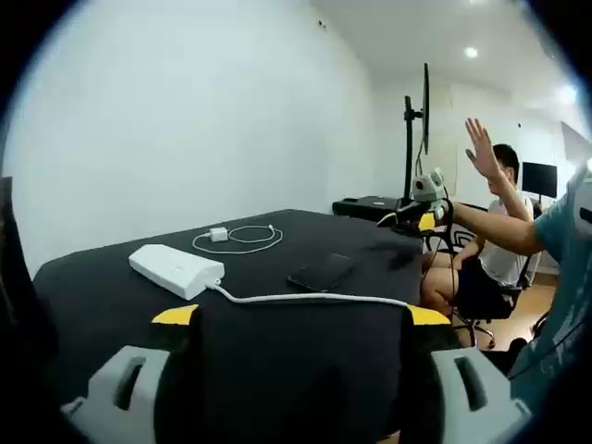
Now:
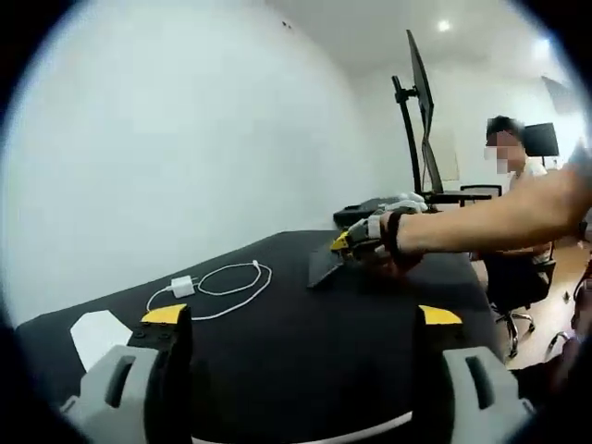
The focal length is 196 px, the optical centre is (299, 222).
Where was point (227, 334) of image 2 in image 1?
[255, 261]
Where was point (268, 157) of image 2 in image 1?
[287, 147]
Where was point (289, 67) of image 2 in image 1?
[317, 68]
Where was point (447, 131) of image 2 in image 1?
[452, 148]
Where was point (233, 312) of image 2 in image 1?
[254, 253]
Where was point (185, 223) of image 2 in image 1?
[217, 190]
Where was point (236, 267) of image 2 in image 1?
[255, 228]
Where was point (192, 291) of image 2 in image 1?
[226, 238]
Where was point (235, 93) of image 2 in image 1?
[268, 89]
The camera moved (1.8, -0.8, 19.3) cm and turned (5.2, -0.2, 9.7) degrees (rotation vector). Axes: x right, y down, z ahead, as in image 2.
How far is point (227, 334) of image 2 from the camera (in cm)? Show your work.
Match in image 1: (255, 261)
Lens distortion: too large to triangulate
Estimated depth: about 20.7 cm
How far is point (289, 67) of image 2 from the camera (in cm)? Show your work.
Match in image 1: (317, 68)
Lens distortion: too large to triangulate
Estimated depth: about 93.0 cm
